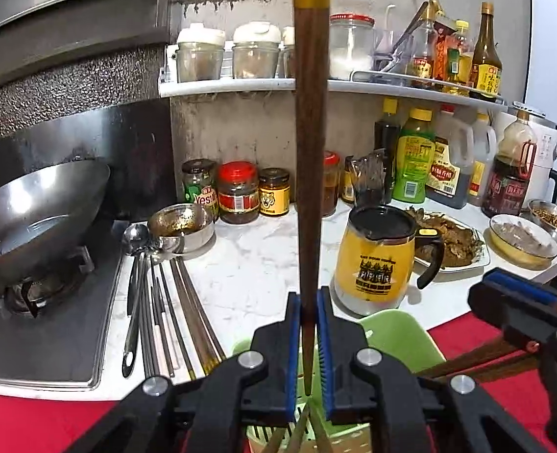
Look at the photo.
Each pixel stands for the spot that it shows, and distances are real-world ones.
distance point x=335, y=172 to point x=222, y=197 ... 9 in
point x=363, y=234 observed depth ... 13 in
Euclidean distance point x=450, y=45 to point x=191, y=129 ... 24 in
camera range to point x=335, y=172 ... 24 in
